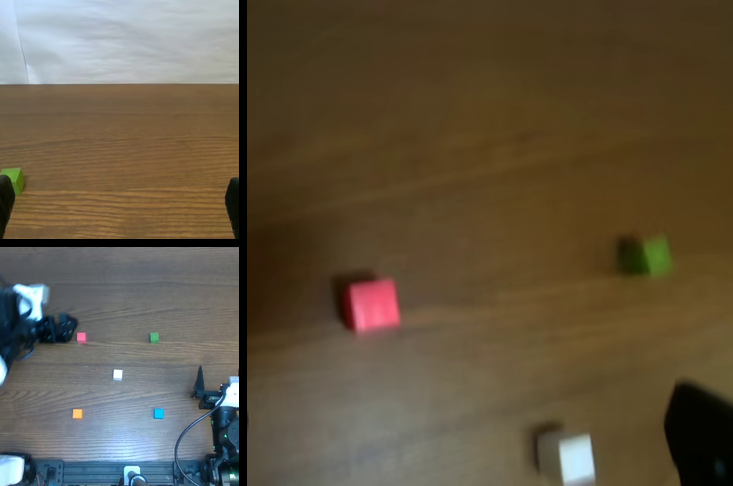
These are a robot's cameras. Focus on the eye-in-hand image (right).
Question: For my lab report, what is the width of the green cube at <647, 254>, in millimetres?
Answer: 43 millimeters.

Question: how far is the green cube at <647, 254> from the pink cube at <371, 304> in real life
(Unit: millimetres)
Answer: 224 millimeters.

